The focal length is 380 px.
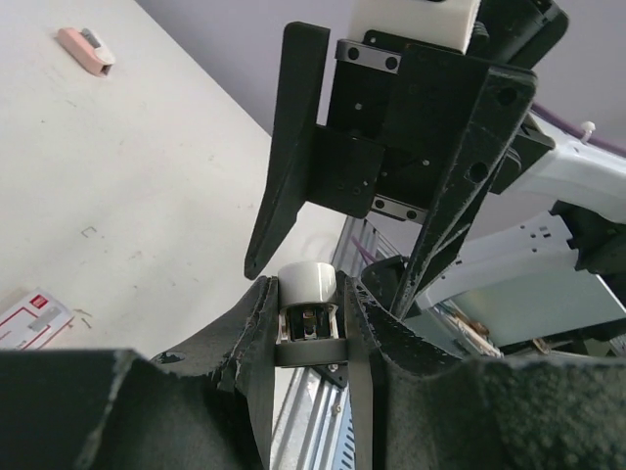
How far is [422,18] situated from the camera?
16.8cm

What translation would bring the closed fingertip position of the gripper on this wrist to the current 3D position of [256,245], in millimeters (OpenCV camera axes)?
(-27, -15, 30)

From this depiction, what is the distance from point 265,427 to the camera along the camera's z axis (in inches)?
3.62

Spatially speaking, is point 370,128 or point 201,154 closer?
point 370,128

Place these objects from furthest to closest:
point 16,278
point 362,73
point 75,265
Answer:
point 75,265, point 16,278, point 362,73

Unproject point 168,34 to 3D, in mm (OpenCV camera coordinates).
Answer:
(-264, -372, 693)

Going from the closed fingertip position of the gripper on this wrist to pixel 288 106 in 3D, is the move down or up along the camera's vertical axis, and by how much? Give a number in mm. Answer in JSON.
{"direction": "up", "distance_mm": 81}

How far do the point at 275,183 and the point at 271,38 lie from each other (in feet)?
1.94

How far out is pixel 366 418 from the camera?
75mm

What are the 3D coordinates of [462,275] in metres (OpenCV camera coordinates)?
(0.185, 0.046, 0.476)

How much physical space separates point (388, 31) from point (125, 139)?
16.35 inches

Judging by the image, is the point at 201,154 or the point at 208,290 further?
the point at 201,154

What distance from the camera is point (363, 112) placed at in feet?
0.66

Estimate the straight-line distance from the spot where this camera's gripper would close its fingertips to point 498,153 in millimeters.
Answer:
95

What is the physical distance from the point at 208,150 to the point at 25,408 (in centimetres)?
59.6

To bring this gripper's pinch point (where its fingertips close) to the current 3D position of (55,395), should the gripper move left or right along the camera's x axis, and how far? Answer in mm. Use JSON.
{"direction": "left", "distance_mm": 22}

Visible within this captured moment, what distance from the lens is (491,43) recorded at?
0.22 metres

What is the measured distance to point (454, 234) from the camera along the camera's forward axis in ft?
0.61

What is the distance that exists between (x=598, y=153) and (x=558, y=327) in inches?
28.49

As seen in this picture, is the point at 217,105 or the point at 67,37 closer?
the point at 67,37

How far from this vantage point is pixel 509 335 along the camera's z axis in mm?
978

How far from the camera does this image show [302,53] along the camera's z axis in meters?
0.18

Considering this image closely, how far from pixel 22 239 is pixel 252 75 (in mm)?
501

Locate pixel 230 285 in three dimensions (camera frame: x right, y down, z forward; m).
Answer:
(-0.105, 0.059, 0.485)

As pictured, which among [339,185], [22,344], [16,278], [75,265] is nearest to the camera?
[339,185]

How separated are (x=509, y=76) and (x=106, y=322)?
0.37 meters

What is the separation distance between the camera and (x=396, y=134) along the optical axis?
19.1cm
